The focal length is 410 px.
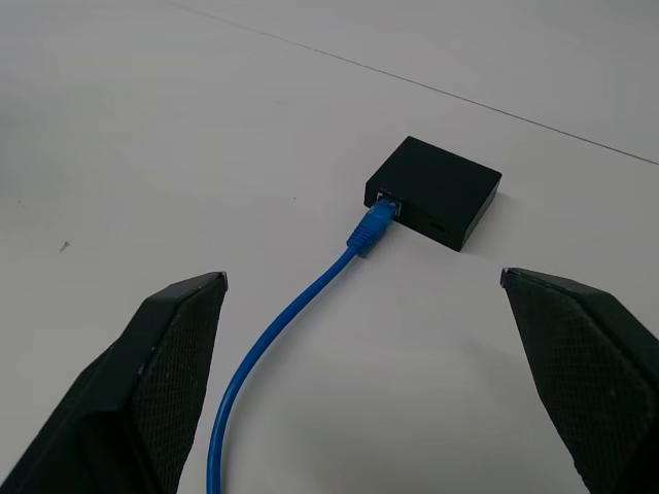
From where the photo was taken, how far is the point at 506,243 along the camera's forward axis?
19.0 cm

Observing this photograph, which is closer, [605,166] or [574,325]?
[574,325]

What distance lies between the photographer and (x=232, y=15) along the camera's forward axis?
354mm

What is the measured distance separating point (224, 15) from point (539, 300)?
1.211 ft

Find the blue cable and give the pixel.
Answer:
[277, 324]

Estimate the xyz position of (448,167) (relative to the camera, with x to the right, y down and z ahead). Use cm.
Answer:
(6.1, -3.9, 19.8)

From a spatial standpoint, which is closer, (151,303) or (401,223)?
(151,303)

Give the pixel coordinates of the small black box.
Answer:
[439,190]

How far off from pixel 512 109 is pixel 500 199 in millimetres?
88

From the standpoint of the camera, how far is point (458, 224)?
0.178 metres

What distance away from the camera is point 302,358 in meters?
0.153

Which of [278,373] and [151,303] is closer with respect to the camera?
[151,303]

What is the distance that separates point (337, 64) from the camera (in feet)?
0.987

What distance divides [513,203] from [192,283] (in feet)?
0.573

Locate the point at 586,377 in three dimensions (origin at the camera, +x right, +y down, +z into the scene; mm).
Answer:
(46, 23, 70)

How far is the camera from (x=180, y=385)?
0.072 m

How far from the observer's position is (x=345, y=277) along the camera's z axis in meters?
0.180

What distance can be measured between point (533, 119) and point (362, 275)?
16.4 centimetres

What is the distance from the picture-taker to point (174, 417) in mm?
69
